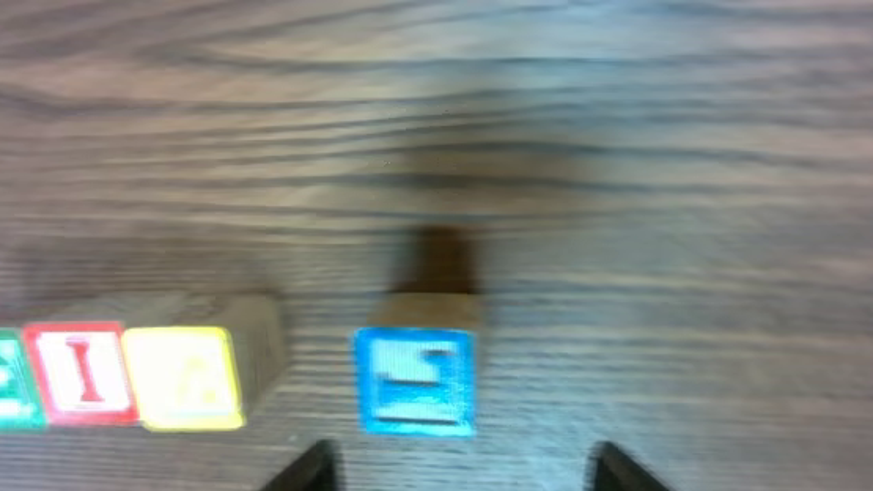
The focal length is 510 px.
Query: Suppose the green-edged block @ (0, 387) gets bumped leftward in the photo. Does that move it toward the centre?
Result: no
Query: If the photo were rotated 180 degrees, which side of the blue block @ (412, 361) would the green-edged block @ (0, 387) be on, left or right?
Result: right
